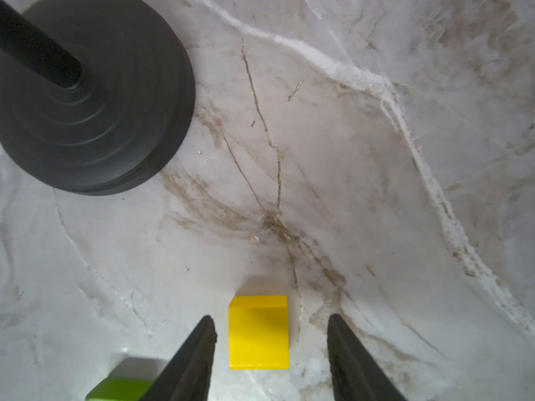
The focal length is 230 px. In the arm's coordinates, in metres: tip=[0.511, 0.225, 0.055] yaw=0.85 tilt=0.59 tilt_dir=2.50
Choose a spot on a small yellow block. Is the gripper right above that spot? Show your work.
Small yellow block: pixel (258, 333)
Spot straight below the gripper: (271, 310)
Gap right in the picture ~ -0.006 m
Gap up in the picture ~ -0.011 m
Picture right, in the arm's axes = (cos(yaw), sin(yaw)) = (cos(0.85), sin(0.85)) = (0.660, 0.751)
Picture up, in the arm's axes = (-sin(yaw), cos(yaw)) = (-0.751, 0.660)
Move = gap right * picture right + gap up * picture up = -0.006 * (0.660, 0.751) + (-0.011) * (-0.751, 0.660) = (0.004, -0.012) m
Goal = tip + move = (0.511, 0.225) + (0.004, -0.012) = (0.515, 0.213) m
Length of the move = sqrt(0.004**2 + (-0.012)**2) = 0.013 m
Lined up (within 0.02 m)? 0.013 < 0.02, so yes
